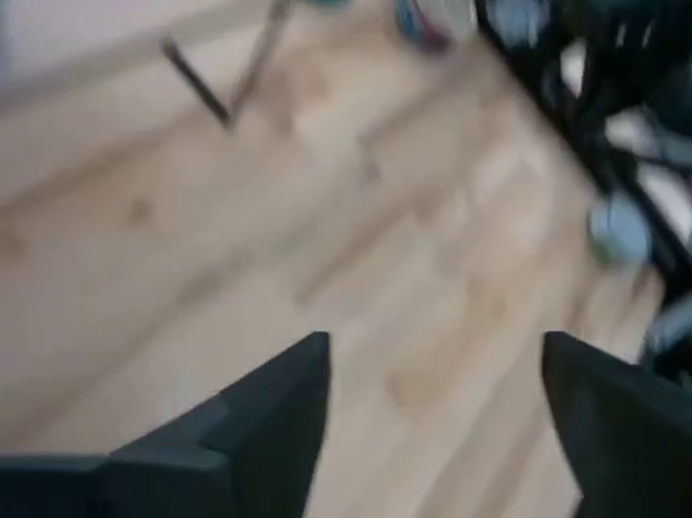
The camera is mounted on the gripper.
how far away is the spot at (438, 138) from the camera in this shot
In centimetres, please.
Looks like 51.7 centimetres.
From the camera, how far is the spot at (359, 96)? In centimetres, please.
Its depth is about 48.5 centimetres.
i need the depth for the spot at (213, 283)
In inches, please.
About 14.4 inches from the camera.
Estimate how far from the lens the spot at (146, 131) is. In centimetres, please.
It's about 37.9 centimetres away.
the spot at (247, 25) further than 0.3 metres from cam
Yes
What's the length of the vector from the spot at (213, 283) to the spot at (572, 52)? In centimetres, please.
Estimated: 52.8 centimetres.
